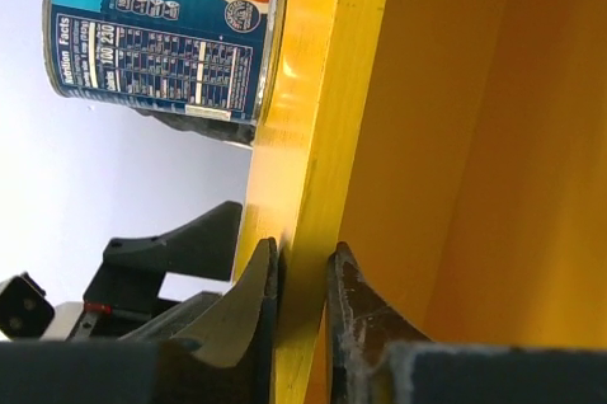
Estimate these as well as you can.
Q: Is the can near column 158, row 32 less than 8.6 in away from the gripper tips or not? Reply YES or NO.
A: YES.
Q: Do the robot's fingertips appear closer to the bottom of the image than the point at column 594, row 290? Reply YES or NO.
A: NO.
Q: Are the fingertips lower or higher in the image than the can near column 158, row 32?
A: Lower.
